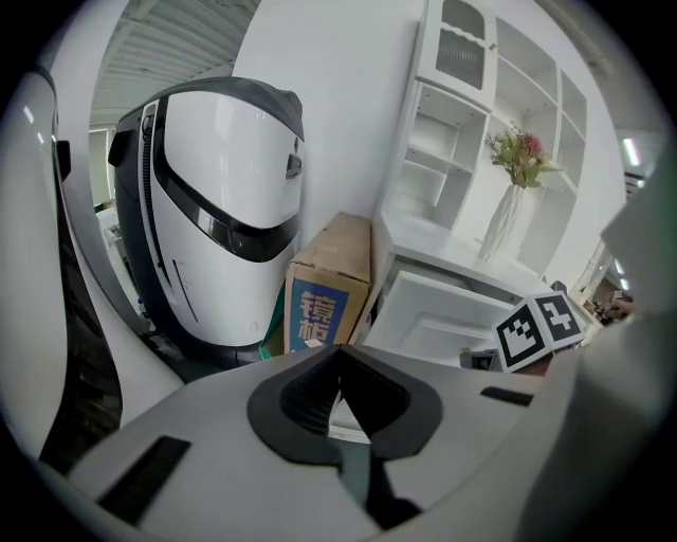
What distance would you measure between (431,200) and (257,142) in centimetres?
76.0

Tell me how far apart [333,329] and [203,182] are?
429mm

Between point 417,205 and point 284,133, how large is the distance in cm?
65.4

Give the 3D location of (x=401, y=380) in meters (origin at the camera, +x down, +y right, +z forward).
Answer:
(0.050, 0.028, 0.061)

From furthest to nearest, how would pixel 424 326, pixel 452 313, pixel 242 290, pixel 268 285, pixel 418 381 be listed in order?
pixel 268 285 → pixel 242 290 → pixel 424 326 → pixel 452 313 → pixel 418 381

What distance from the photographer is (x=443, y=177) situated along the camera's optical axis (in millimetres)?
625

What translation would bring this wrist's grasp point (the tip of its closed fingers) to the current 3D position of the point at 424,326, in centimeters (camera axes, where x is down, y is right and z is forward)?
(4.0, 13.2, 12.3)

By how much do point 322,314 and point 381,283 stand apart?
5.26 inches

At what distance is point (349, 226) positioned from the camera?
0.581 m

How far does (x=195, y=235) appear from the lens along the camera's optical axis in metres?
0.297

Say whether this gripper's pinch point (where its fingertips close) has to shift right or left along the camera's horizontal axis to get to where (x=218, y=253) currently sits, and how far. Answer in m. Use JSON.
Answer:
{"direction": "left", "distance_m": 0.296}

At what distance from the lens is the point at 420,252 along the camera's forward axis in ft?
0.792

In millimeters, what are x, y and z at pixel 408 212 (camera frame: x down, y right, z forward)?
(-277, 344, 722)

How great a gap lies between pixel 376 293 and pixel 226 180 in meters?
0.392

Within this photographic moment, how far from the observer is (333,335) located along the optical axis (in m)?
0.345

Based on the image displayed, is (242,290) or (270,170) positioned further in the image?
(242,290)

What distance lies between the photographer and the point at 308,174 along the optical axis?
0.744 metres

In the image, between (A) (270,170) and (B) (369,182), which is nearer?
(A) (270,170)

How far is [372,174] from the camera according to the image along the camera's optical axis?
697 millimetres

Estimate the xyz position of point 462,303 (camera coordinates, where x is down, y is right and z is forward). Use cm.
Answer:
(5.1, 18.3, 19.9)

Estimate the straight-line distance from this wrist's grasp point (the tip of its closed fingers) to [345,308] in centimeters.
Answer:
19.1

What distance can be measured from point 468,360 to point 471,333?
5.0cm

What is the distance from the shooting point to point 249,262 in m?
0.389

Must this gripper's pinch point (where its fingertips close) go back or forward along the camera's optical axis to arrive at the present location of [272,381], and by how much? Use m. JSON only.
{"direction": "back", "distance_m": 0.049}

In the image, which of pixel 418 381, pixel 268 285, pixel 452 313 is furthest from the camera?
pixel 268 285

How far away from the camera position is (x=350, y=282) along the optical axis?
0.274m

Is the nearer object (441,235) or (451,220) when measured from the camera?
(441,235)
